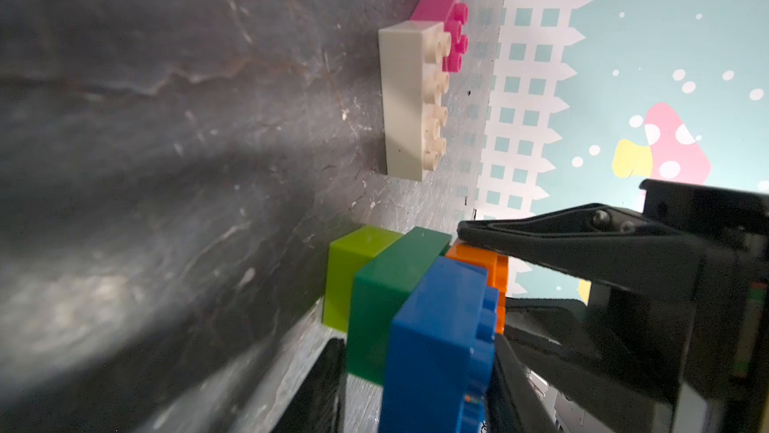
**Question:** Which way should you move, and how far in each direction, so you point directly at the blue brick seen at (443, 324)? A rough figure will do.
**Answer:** 9 millimetres to the right and 19 millimetres up should do it.

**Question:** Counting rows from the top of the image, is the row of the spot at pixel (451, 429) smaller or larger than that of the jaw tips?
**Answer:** The row number is larger for the spot at pixel (451, 429).

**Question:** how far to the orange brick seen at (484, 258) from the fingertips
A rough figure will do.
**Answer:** Around 56 millimetres to the orange brick seen at (484, 258).

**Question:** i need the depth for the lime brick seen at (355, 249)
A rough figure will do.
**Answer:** Maybe 111 millimetres.

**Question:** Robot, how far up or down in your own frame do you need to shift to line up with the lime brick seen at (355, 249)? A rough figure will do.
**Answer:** Move 19 millimetres up.

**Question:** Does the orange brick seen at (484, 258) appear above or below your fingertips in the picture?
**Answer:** The orange brick seen at (484, 258) appears above the fingertips in the picture.

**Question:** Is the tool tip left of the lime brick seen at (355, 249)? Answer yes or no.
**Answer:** no

